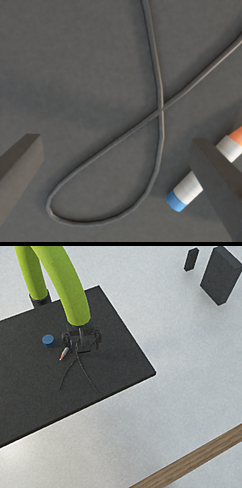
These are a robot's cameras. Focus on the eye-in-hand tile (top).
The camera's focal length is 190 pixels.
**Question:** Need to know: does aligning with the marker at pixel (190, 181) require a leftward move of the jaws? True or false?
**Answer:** false

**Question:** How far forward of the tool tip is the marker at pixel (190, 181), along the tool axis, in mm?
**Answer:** 8

